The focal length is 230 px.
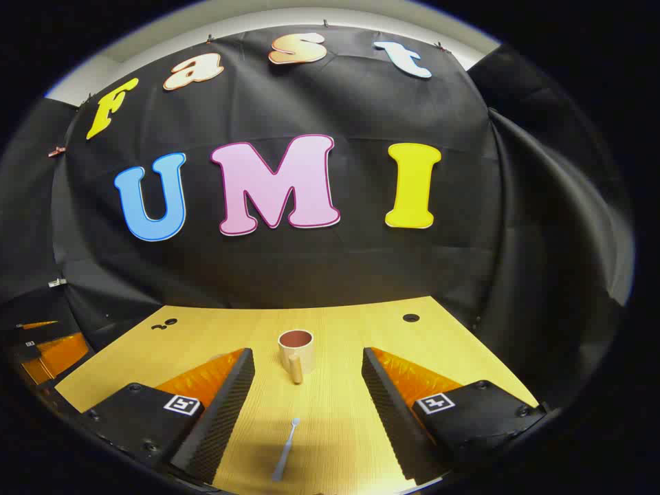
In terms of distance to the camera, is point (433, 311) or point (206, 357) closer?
point (206, 357)

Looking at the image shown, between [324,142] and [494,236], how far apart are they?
0.72 m

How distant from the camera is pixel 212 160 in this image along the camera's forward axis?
52.7 cm

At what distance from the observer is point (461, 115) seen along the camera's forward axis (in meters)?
0.53

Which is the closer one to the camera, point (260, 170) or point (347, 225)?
point (260, 170)

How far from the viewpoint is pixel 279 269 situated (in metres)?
0.68

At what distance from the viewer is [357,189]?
2.022 feet

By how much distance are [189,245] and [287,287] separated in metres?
0.37

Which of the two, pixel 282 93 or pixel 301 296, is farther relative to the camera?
pixel 301 296

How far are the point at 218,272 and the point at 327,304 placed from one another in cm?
39.5

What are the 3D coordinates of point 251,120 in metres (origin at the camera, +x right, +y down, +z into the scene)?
(-0.210, -0.417, 0.506)

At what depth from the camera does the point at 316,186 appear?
1.967 feet

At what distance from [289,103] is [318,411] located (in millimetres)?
851

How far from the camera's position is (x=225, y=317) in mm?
685

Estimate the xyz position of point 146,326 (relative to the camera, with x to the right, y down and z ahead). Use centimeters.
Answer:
(-67.0, 33.5, 55.5)

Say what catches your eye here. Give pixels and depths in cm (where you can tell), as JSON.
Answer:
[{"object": "slim brush", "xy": [287, 448]}, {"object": "smooth cylindrical cup", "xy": [298, 348], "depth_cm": 39.7}]

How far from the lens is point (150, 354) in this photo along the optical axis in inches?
16.15

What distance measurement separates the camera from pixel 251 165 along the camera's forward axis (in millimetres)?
552
